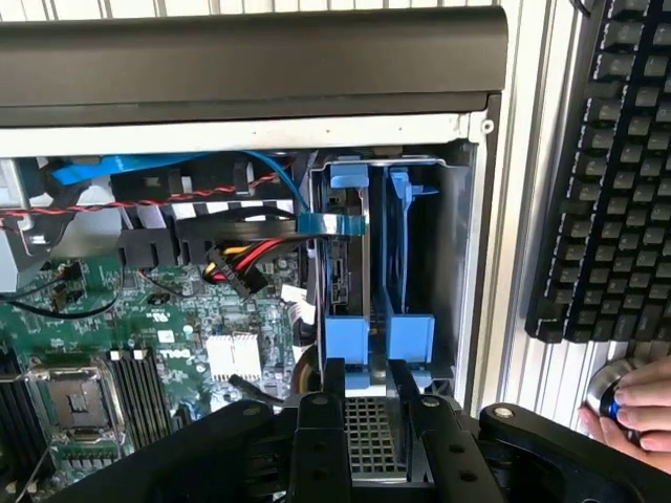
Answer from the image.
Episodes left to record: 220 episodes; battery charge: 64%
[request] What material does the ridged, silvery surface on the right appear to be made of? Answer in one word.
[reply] Metal
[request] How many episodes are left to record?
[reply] There are 220 episodes left to record.
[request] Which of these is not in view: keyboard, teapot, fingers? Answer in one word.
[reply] Teapot
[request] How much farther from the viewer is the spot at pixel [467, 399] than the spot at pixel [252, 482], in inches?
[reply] 4.3 in.
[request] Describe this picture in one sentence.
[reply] A black gripper reaches into an open computer case with a green circuit board, cables and blue plastic drive holders, while a keyboard and part of a person's hand are visible on the right.
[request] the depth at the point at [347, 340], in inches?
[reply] 8.2 in.
